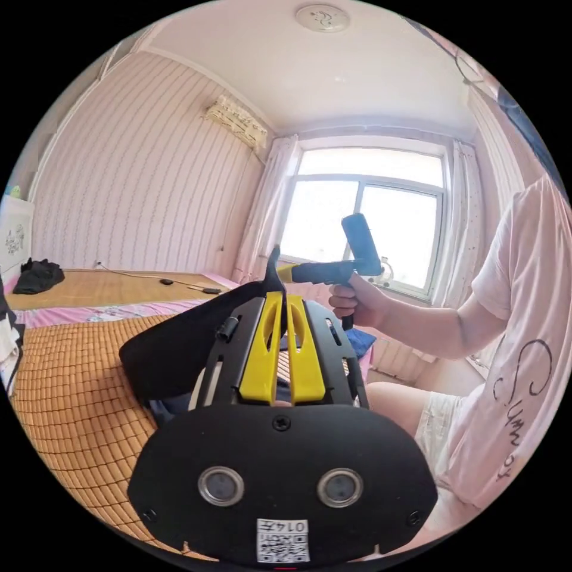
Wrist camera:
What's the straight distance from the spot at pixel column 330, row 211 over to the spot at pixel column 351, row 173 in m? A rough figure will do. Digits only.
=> 0.7
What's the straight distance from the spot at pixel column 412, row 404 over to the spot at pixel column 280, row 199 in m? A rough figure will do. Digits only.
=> 2.6
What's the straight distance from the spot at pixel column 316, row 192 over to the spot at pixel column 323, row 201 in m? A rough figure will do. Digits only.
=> 0.2
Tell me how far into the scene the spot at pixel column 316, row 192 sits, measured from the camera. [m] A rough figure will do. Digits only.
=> 2.1
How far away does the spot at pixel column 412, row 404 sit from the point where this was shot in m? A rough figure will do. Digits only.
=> 0.4
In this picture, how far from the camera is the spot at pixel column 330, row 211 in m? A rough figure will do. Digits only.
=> 2.1
